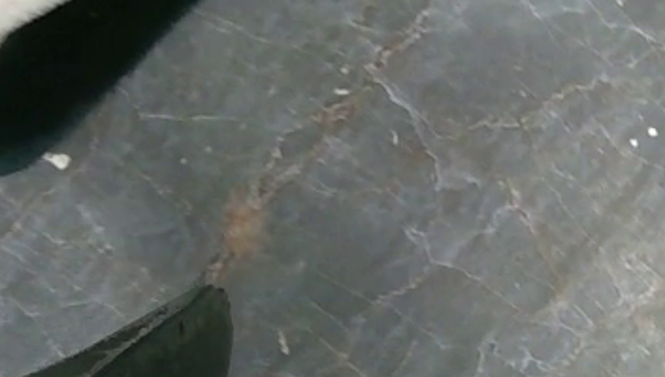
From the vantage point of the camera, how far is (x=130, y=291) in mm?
252

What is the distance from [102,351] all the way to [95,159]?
0.14 m

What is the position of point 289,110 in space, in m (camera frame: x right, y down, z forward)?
(-0.012, -0.024, 0.255)

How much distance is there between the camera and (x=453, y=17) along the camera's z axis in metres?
0.26

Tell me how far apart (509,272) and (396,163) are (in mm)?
50

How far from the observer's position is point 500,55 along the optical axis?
25.7cm

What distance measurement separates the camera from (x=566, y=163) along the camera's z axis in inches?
10.04

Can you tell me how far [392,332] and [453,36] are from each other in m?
0.10

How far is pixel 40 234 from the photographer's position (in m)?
0.25

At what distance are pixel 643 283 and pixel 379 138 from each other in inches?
3.84

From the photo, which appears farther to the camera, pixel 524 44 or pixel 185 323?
pixel 524 44

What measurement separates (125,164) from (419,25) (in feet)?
0.32

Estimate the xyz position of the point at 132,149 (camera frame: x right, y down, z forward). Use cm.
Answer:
(-5.7, -1.1, 25.4)

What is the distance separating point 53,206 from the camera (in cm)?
25.3

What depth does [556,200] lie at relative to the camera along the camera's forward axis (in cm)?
25.4

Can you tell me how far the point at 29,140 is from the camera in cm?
24.5

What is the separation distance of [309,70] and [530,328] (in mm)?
106

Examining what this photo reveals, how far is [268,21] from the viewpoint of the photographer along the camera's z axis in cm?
25.7

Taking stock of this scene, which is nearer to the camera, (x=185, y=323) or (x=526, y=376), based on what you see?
(x=185, y=323)

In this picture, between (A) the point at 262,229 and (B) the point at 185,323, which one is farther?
(A) the point at 262,229

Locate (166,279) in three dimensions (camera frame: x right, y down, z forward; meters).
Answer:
(-0.048, 0.027, 0.252)
